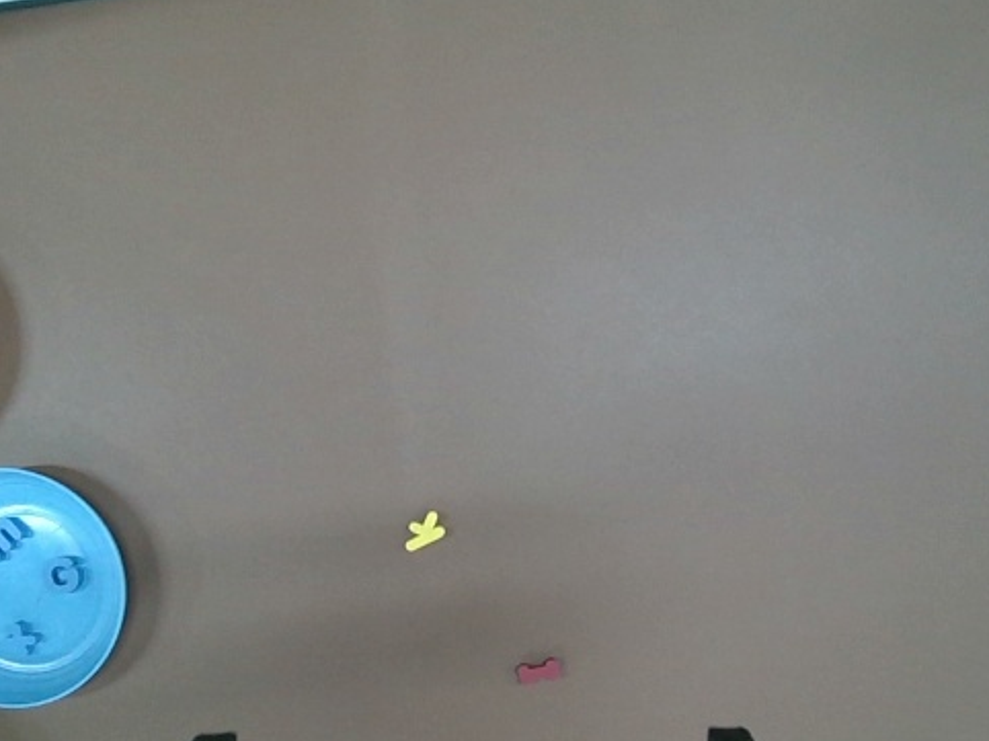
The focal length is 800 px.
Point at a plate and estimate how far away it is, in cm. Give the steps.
Pixel: (9, 569)
Edges: (8, 469), (8, 707)
Apparent size = 707 - 469 = 238 px
Real size ≈ 19.6 cm
Depth = focal length · real size / apparent size = 800 · 19.6 / 238 = 65.9 cm
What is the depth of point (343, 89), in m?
0.62
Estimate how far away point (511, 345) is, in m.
0.63
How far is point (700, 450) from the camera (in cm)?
62.6
